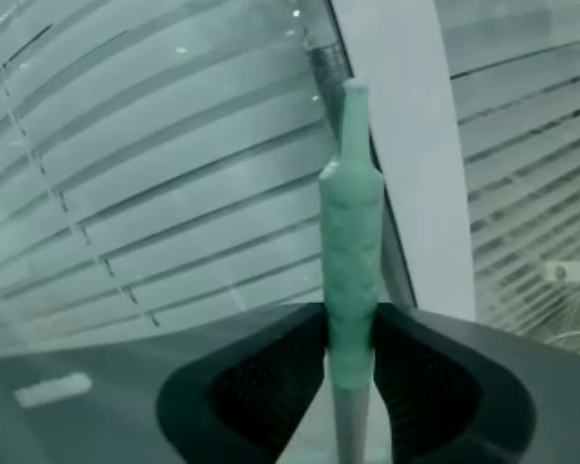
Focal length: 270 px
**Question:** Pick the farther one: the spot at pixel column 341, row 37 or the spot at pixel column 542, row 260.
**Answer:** the spot at pixel column 542, row 260

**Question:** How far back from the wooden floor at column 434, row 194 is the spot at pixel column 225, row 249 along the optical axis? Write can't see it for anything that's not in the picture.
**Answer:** can't see it

